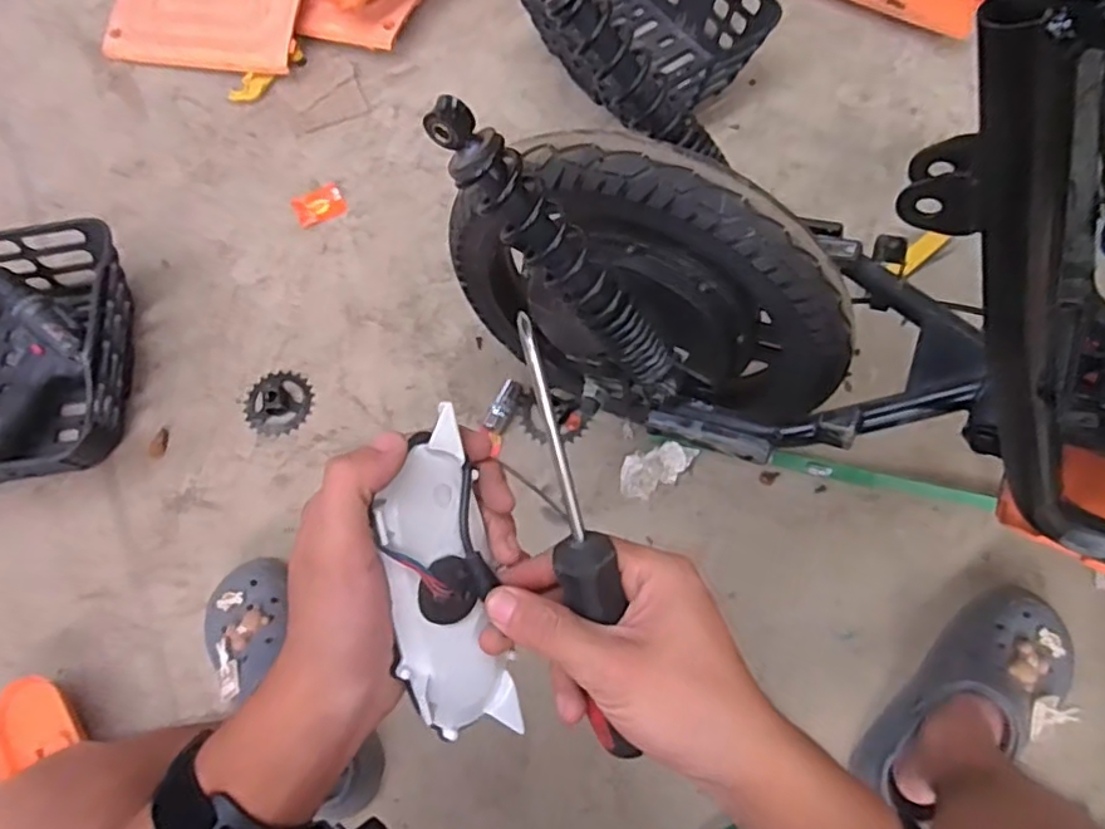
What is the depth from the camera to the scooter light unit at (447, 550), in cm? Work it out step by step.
Edges: (446, 401), (509, 729)
Actual span across the line of sight: about 15.1 cm
Apparent span = sqrt((509 - 446)^2 + (729 - 401)^2) = 334 px
Focal length: about 710 px
Depth = focal length * actual span / apparent span = 710 * 15.1 / 334 = 32.1 cm
